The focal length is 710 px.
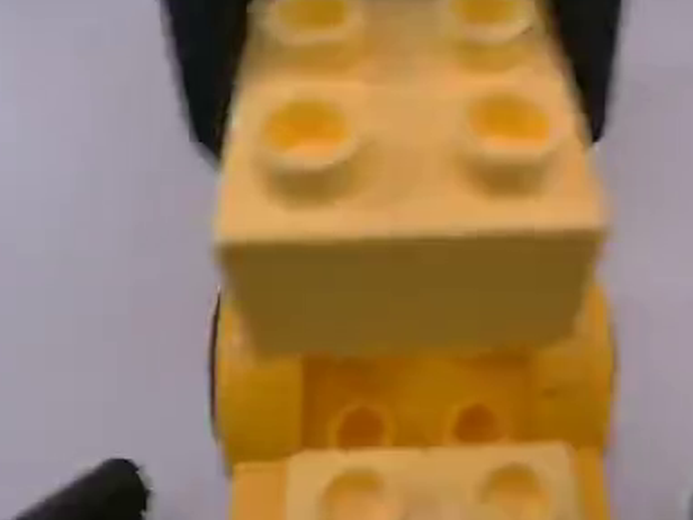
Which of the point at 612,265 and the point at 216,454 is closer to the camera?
the point at 216,454

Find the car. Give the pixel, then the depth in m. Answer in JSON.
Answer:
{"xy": [260, 398], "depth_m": 0.087}

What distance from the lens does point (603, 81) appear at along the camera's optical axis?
0.232 feet

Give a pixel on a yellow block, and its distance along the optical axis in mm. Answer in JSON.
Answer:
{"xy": [411, 292], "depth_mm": 62}

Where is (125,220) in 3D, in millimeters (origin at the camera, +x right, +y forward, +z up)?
(-47, 155, 9)

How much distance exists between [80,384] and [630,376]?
0.100m

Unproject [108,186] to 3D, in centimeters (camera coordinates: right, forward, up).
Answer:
(-5.2, 16.2, 1.6)

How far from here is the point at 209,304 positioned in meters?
0.141

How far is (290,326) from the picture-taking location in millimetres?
66

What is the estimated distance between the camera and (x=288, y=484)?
0.078 meters

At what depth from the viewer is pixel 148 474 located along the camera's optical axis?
121 mm

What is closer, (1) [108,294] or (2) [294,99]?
(2) [294,99]

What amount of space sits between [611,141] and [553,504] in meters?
0.115

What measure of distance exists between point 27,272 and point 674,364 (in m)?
0.127

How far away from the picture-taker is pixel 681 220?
0.150 m

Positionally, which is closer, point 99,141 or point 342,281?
point 342,281

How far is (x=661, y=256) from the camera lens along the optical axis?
0.144m

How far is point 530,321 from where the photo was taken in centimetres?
6.5
